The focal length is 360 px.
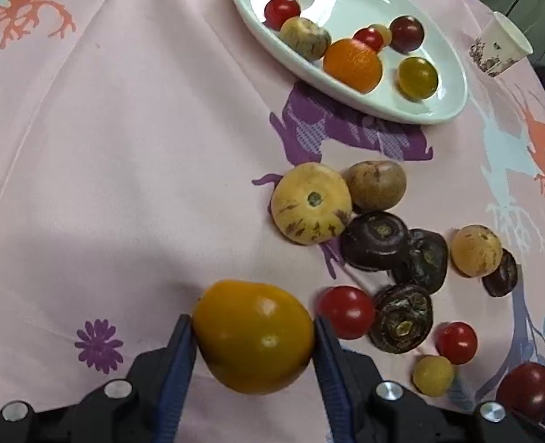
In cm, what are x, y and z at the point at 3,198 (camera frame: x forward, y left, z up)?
(16.0, 15.2, 1.5)

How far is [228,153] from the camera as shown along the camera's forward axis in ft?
0.726

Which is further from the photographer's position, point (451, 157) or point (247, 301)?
point (451, 157)

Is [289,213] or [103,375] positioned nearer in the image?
[103,375]

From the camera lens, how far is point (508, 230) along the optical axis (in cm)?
29.8

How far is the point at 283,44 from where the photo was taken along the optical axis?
229 mm

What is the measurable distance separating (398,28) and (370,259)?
257mm

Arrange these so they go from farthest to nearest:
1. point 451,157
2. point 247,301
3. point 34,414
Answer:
point 451,157 > point 247,301 > point 34,414

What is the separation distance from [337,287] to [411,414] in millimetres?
126

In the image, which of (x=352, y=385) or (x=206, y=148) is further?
(x=206, y=148)

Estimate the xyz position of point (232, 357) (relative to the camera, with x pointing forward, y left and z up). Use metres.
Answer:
(0.104, 0.012, -0.042)

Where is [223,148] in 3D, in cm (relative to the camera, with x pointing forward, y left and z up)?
(22.1, 3.1, 4.6)

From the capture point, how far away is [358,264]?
20.7 cm

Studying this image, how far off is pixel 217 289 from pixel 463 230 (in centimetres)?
21.7

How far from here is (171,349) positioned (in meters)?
0.095

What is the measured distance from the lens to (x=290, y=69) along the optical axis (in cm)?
25.0

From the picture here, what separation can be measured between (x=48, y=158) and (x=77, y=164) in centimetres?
2.0

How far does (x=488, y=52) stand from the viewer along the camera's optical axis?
0.368m

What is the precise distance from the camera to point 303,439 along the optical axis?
0.171 metres

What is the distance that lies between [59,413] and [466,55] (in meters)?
0.549

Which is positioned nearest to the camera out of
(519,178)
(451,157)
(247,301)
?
(247,301)

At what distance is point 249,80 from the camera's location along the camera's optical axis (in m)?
0.238

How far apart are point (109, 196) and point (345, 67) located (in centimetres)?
18.3
